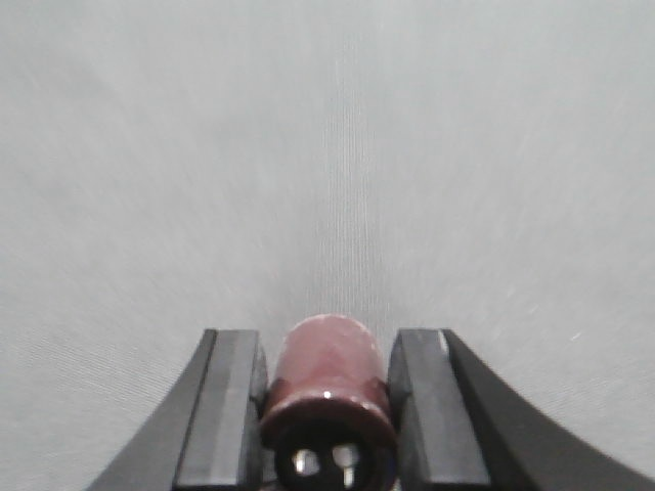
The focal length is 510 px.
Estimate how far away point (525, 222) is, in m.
0.37
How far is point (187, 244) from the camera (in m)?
0.35
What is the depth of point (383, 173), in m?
0.40
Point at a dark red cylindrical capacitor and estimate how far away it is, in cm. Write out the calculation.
Location: (325, 421)
Opposite edges: (266, 403), (388, 403)
Span in the image = 388 - 266 = 122 px
Actual span ≈ 2.4 cm
Distance = focal length * actual span / span in the image = 510 * 2.4 / 122 = 10.0 cm
